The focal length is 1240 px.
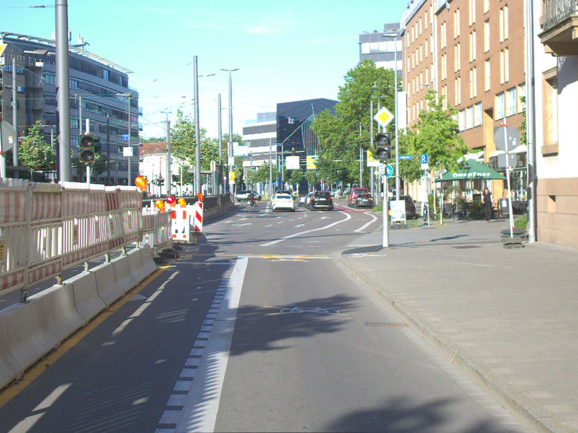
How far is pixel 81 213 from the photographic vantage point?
14048mm

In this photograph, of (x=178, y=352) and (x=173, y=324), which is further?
(x=173, y=324)

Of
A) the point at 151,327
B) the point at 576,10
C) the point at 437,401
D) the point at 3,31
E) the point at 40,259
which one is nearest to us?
the point at 437,401

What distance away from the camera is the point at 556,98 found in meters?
30.6

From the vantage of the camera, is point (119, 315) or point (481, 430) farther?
point (119, 315)

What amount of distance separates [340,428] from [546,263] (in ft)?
48.3

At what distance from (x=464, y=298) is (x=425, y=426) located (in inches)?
334

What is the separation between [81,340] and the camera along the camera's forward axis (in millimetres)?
12548

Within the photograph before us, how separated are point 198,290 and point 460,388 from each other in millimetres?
9398

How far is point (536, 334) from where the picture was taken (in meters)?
12.6

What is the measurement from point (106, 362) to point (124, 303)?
5655 mm

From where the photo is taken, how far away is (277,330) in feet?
45.2

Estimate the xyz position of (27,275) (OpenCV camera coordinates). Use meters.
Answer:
(-2.30, 0.52, 10.84)

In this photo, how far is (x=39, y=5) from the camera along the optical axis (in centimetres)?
2823

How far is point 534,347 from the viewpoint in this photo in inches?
456

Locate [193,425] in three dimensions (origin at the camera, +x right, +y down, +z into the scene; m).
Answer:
(-0.63, 1.37, 8.16)

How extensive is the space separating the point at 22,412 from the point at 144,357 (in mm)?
2797

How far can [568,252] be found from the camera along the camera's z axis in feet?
83.3

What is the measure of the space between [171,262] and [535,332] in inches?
527

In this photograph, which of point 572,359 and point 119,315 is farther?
point 119,315

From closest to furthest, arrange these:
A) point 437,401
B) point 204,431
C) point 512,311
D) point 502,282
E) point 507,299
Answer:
1. point 204,431
2. point 437,401
3. point 512,311
4. point 507,299
5. point 502,282

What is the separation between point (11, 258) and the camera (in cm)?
1014

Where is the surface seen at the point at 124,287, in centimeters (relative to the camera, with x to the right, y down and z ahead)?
(-230, 98, 1727)
